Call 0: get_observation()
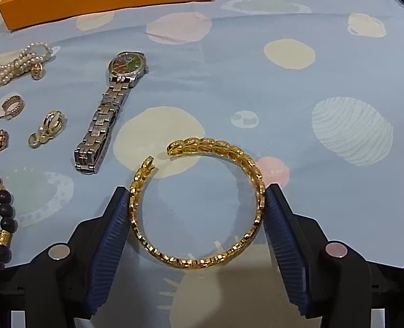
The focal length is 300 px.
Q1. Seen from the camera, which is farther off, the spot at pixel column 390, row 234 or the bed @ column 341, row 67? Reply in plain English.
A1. Between the spot at pixel column 390, row 234 and the bed @ column 341, row 67, the greater distance from the camera belongs to the bed @ column 341, row 67.

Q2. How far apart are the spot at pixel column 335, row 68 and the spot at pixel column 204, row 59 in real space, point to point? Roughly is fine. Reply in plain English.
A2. From the spot at pixel column 335, row 68 to the spot at pixel column 204, row 59 it is 9cm.

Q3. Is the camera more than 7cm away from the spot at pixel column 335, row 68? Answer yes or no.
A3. Yes.

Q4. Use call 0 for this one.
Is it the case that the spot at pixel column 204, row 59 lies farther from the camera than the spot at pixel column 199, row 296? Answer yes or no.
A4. Yes.

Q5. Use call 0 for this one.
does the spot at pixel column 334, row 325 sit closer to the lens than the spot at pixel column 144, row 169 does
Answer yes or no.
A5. Yes.

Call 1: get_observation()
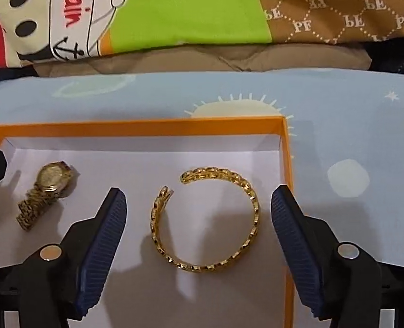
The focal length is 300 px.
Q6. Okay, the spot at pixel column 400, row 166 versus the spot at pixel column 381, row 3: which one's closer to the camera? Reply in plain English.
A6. Looking at the spot at pixel column 400, row 166 and the spot at pixel column 381, row 3, the camera sits closer to the spot at pixel column 400, row 166.

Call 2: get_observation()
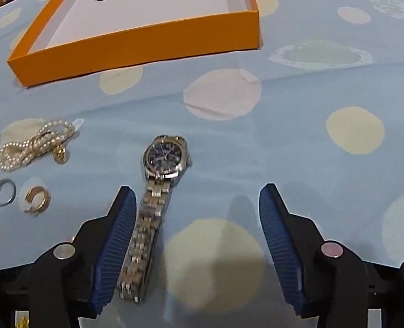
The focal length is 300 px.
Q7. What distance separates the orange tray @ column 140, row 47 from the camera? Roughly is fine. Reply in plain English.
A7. The camera sees the orange tray @ column 140, row 47 at a depth of 20cm.

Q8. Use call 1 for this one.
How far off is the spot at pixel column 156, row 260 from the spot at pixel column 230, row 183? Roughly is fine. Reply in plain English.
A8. The direct distance between the spot at pixel column 230, row 183 and the spot at pixel column 156, row 260 works out to 6cm.

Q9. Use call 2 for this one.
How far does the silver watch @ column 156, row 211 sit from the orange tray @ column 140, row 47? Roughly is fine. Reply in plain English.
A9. distance from the orange tray @ column 140, row 47 to the silver watch @ column 156, row 211 is roughly 12cm

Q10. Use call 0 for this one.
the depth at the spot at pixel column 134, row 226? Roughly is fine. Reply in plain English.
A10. Along the camera's viewing axis, the spot at pixel column 134, row 226 is 12cm out.

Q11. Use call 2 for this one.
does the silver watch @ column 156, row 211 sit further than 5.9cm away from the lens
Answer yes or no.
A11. Yes.

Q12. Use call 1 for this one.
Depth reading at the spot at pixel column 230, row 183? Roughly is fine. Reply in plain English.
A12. The depth at the spot at pixel column 230, row 183 is 16cm.

